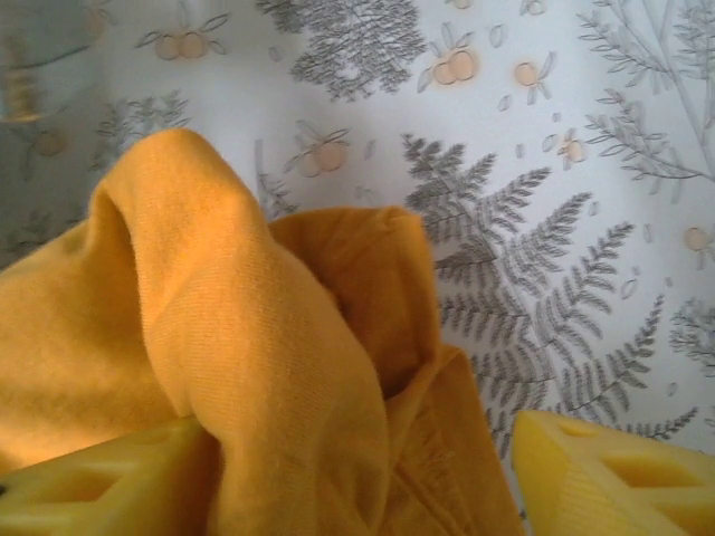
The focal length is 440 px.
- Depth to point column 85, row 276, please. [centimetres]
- about 9.2 cm
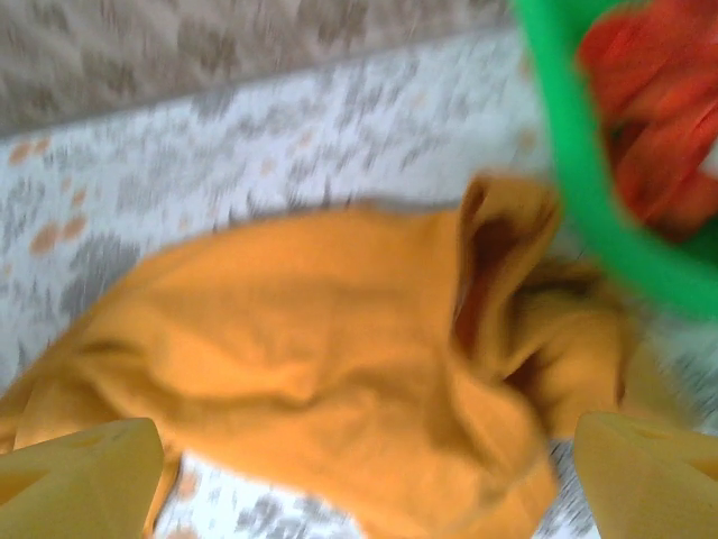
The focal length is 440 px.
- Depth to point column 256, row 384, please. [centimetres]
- about 24.4 cm
